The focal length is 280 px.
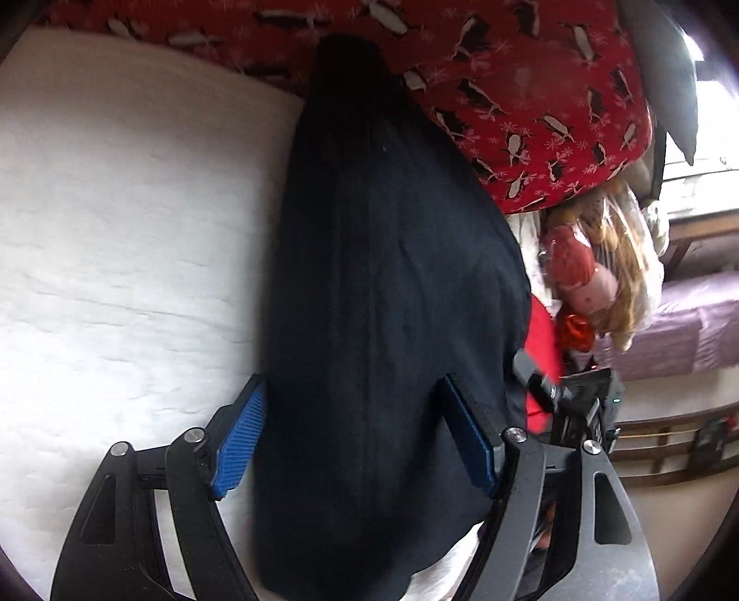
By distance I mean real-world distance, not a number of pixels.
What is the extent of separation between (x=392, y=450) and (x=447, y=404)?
0.03 meters

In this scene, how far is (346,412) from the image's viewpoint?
0.10 meters

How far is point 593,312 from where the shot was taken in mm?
532

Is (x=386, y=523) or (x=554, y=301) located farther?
(x=554, y=301)

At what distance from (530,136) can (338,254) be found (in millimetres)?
268

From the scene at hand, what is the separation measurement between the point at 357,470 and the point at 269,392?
48mm

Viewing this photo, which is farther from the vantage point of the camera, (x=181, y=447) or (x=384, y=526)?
(x=384, y=526)

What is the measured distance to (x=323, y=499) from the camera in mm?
94

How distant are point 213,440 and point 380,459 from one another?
0.06 meters

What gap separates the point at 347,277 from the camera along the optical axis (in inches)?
4.29

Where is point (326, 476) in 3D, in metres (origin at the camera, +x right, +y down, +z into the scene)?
(-0.012, 0.067, 0.095)

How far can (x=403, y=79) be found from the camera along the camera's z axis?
0.611 feet

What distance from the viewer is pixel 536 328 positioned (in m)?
0.45

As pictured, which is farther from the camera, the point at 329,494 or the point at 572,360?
the point at 572,360

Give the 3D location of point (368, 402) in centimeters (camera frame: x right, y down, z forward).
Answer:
(0.4, 3.6, 10.1)

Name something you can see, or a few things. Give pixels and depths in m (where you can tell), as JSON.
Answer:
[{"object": "white mattress", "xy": [115, 230]}, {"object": "dark garment", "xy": [388, 301], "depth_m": 0.111}]

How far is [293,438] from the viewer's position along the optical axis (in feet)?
0.33

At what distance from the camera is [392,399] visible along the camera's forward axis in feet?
0.35
